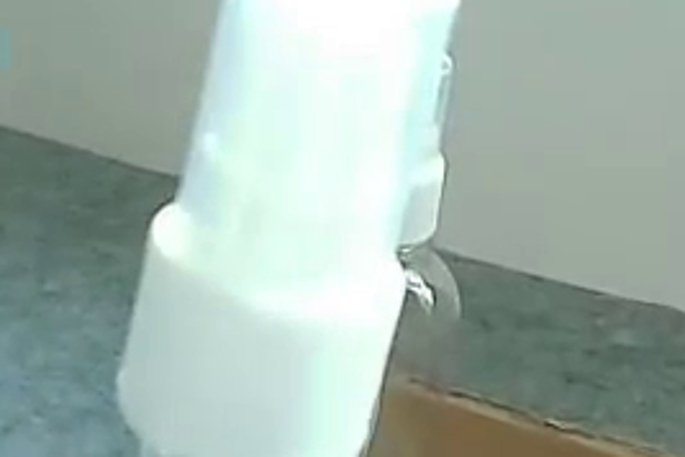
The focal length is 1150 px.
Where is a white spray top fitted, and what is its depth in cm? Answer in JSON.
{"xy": [270, 291], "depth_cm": 8.6}
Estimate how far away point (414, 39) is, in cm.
8.2
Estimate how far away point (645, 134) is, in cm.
43.3
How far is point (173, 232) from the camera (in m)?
0.089
